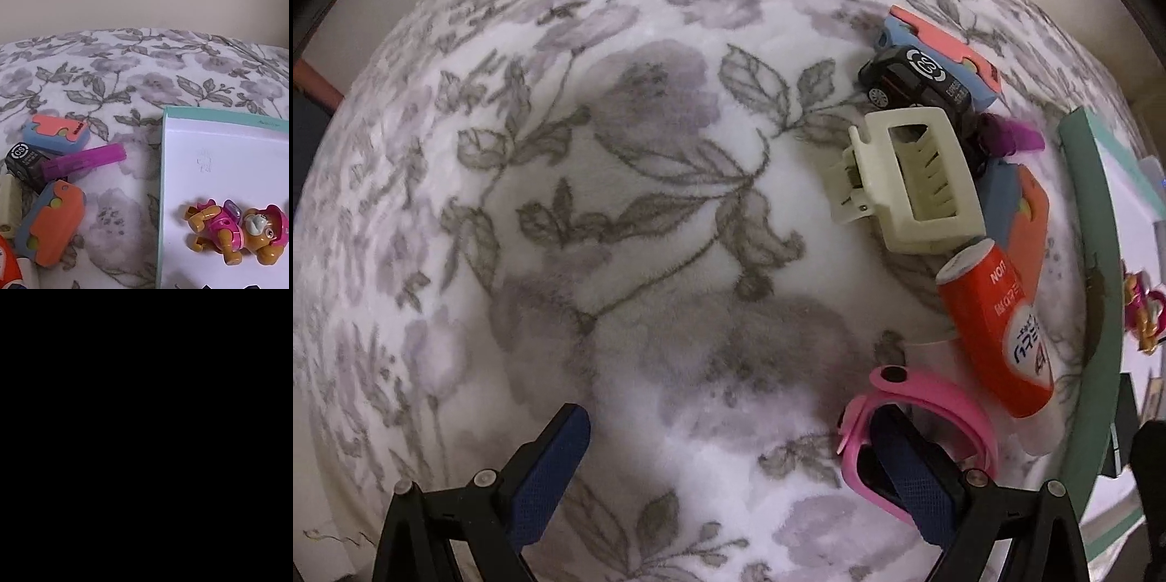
So how far away from us is point (192,169) in this picture?
234 millimetres

Say the depth of the floral bed cover seen at (66,59).
391 millimetres

Depth of point (106,245) from the viewer?
187 millimetres

